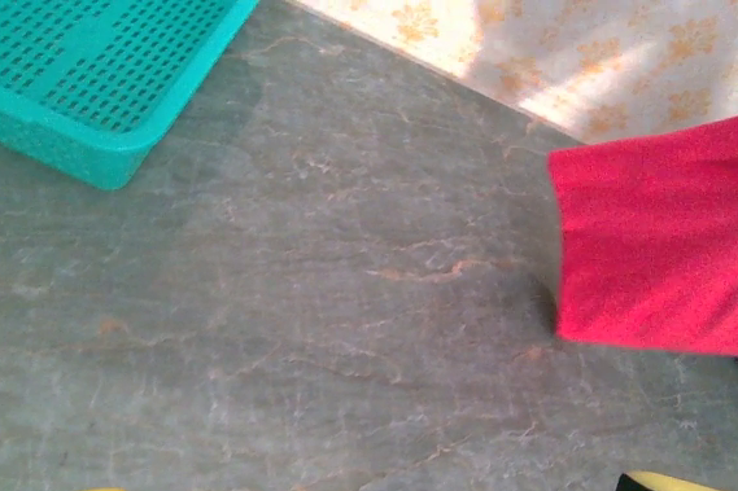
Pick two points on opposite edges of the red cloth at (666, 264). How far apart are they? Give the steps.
True size ≈ 17.9 cm
Endpoints: (666, 135), (666, 349)
Apparent size = 349 − 135 = 214 px
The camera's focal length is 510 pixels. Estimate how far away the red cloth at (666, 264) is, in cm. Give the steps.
Depth = focal length × true size / apparent size = 510 × 17.9 / 214 = 42.7 cm
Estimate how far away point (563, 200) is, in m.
0.471
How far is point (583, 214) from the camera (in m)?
0.458
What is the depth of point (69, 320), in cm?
35.4
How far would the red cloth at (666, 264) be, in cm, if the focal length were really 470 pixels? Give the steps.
Depth = focal length × true size / apparent size = 470 × 17.9 / 214 = 39.3 cm
